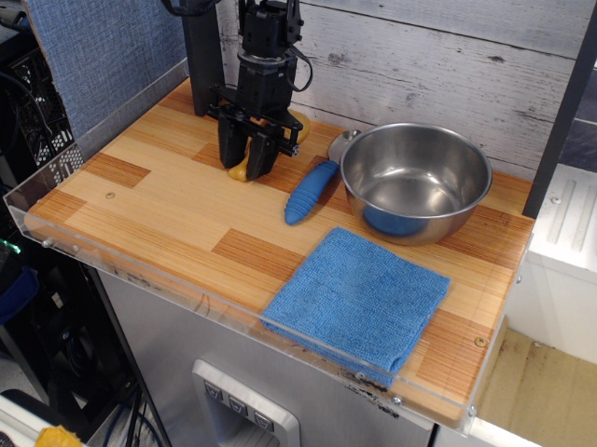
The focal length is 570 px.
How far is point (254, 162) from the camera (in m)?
0.50
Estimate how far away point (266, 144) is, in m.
0.49
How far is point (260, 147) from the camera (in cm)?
49.0
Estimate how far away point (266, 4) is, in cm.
47.6
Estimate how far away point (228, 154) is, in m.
0.52
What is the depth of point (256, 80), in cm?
47.0
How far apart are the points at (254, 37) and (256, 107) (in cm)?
5.7
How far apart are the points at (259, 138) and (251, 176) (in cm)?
4.1
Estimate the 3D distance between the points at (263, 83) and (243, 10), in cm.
5.9
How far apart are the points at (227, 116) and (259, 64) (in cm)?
6.6
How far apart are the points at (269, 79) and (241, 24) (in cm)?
4.9
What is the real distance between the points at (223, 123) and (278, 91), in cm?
5.8
